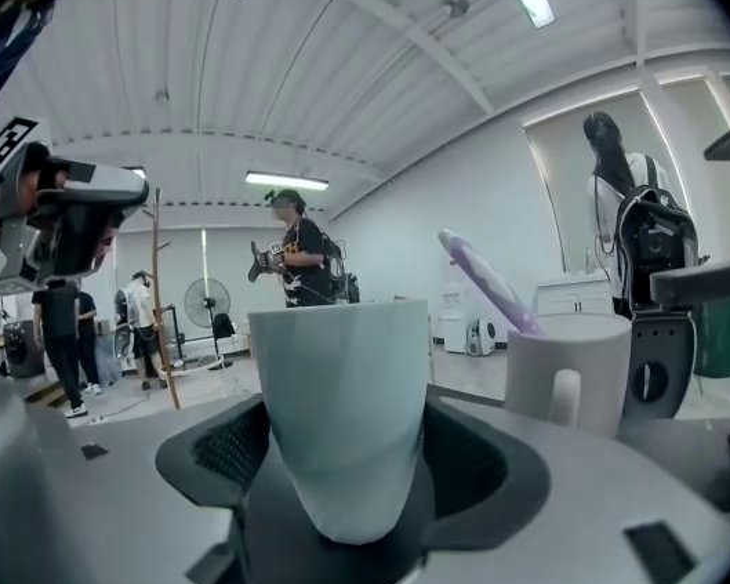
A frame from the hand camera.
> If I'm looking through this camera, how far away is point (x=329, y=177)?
about 3.50 m
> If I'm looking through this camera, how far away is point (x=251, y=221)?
about 3.93 m
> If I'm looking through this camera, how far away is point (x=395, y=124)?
about 2.37 m
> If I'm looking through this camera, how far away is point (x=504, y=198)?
about 2.27 m
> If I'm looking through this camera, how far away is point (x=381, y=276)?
about 4.16 m
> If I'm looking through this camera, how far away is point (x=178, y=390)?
about 1.88 m
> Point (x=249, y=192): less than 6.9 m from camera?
yes
